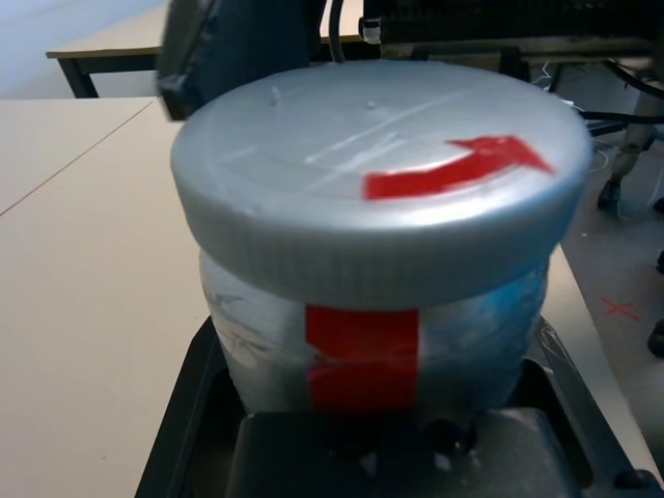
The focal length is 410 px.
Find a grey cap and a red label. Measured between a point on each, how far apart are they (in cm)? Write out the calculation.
Grey cap: at (310, 134), depth ≈ 6.5 cm
Red label: at (363, 359), depth ≈ 6.2 cm
Offset in the image plane ≈ 3.6 cm
Depth offset = 6.5 − 6.2 = 0.3 cm
Total distance = √(offset in the image plane² + depth offset²) = √(3.6² + 0.3²) = 3.6 cm
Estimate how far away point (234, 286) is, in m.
0.065
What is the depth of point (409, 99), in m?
0.071
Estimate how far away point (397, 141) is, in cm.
6.2
